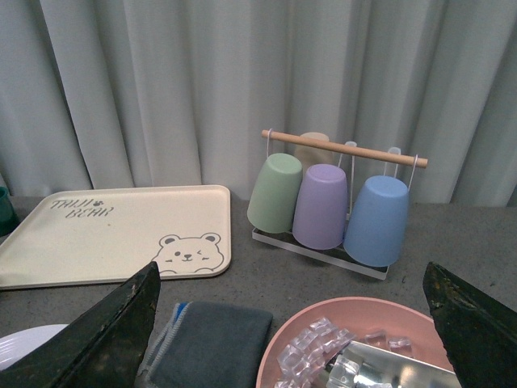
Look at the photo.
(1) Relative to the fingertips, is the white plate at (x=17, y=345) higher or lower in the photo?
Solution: In the photo, the white plate at (x=17, y=345) appears lower than the fingertips.
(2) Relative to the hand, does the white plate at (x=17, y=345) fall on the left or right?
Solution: For the white plate at (x=17, y=345), it's left.
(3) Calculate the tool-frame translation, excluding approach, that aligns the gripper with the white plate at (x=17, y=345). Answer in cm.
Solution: Go 28.1 centimetres left and 25.5 centimetres down.
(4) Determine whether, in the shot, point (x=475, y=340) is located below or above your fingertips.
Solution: Point (x=475, y=340) appears below the fingertips in the shot.
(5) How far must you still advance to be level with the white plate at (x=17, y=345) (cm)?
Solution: Around 15.1 centimetres forward.
